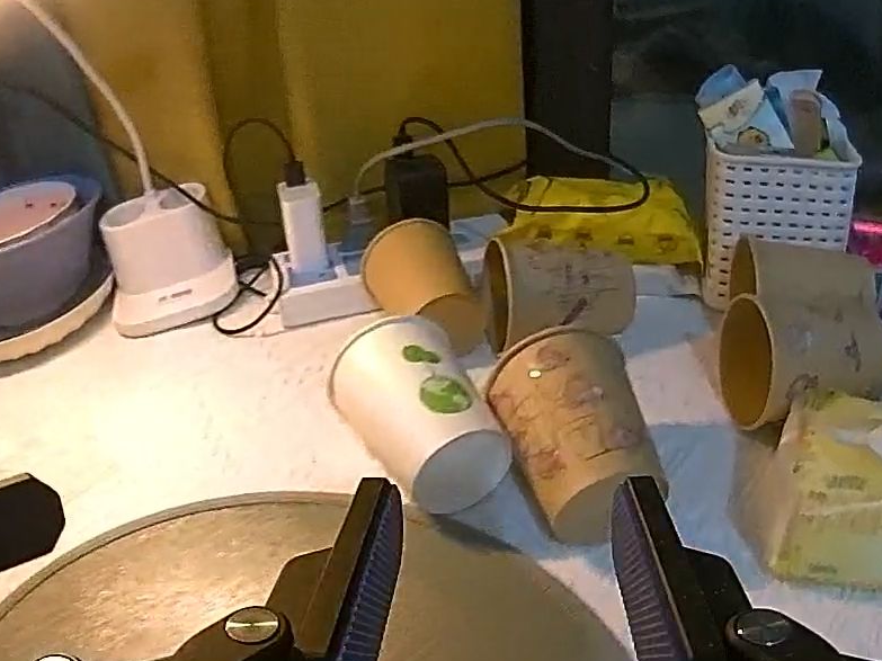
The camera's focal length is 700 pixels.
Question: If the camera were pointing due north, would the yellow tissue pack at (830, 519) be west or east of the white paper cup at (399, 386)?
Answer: East.

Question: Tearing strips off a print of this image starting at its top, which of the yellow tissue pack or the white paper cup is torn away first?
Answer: The white paper cup.

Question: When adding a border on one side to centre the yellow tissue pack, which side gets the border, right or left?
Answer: Right.

